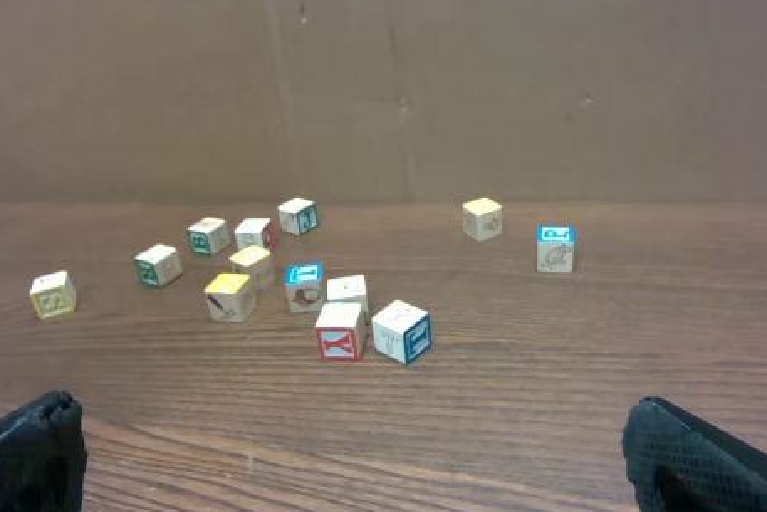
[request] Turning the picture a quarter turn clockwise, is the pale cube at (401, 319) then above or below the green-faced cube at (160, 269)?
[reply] below
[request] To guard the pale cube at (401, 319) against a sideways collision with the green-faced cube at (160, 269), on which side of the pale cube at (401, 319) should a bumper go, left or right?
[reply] left
